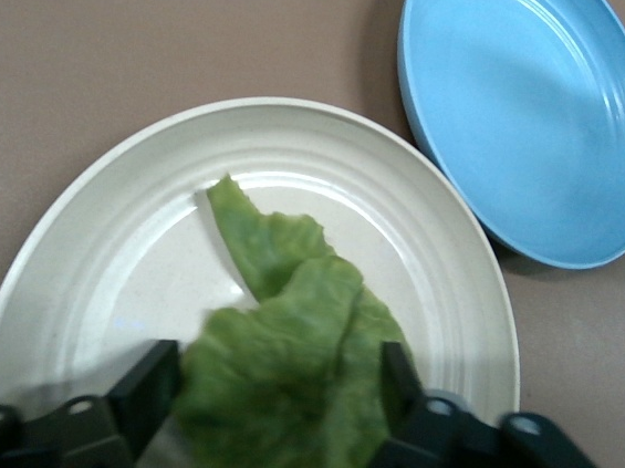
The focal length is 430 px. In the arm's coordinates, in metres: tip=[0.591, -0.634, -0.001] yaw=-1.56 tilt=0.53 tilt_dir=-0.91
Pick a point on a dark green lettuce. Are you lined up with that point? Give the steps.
Dark green lettuce: pixel (294, 319)
Spot straight below the gripper: (280, 369)
Offset right in the image ~ -0.002 m
Offset up in the image ~ 0.019 m
Image right, in the arm's axes = (cos(yaw), sin(yaw)) = (cos(-1.56), sin(-1.56)) = (0.011, -1.000)
Image up, in the arm's axes = (-sin(yaw), cos(yaw)) = (1.000, 0.011)
Move = offset right * image right + offset up * image up = -0.002 * (0.011, -1.000) + 0.019 * (1.000, 0.011) = (0.019, 0.002) m
New position = tip + move = (0.591, -0.634) + (0.019, 0.002) = (0.610, -0.632) m
Length of the move = sqrt(0.019**2 + 0.002**2) = 0.019 m
Lined up (within 0.02 m)? 0.019 < 0.02, so yes
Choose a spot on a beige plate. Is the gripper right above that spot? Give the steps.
Beige plate: pixel (117, 237)
Spot straight below the gripper: (280, 369)
Offset right in the image ~ -0.061 m
Offset up in the image ~ 0.048 m
Image right, in the arm's axes = (cos(yaw), sin(yaw)) = (cos(-1.56), sin(-1.56)) = (0.011, -1.000)
Image up, in the arm's axes = (-sin(yaw), cos(yaw)) = (1.000, 0.011)
Move = offset right * image right + offset up * image up = -0.061 * (0.011, -1.000) + 0.048 * (1.000, 0.011) = (0.047, 0.062) m
New position = tip + move = (0.591, -0.634) + (0.047, 0.062) = (0.638, -0.572) m
Length of the move = sqrt(0.047**2 + 0.062**2) = 0.078 m
Lined up (within 0.02 m)? 0.078 >= 0.02, so no
